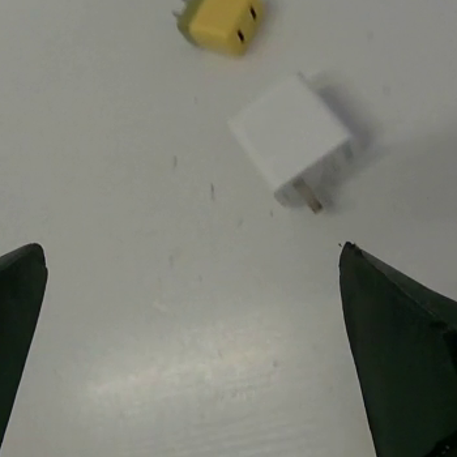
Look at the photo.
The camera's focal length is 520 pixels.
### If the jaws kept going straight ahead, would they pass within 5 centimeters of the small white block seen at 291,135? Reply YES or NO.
NO

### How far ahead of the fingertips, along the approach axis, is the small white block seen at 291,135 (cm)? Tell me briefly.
12.7 centimeters.

